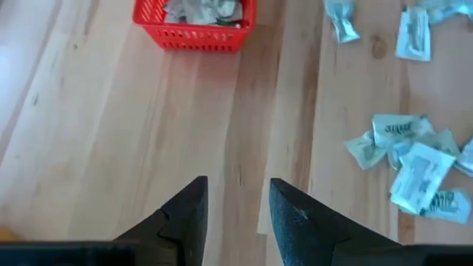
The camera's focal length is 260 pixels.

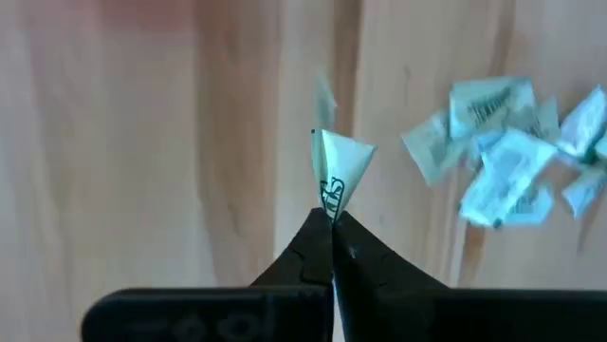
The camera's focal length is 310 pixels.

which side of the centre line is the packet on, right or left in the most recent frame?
Right
